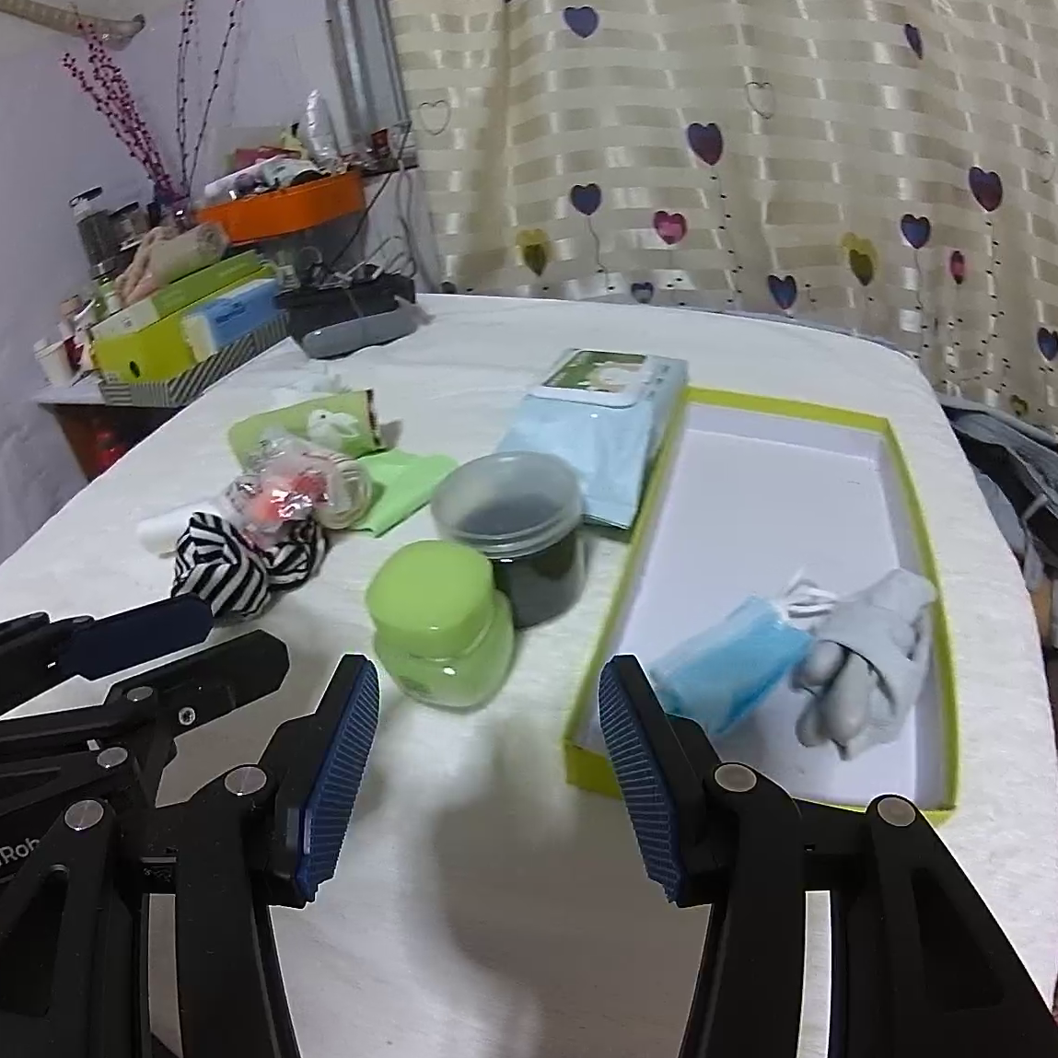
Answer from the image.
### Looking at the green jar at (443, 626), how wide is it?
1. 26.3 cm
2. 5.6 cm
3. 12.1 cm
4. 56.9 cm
2. 5.6 cm

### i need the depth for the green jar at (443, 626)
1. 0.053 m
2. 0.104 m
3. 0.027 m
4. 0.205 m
4. 0.205 m

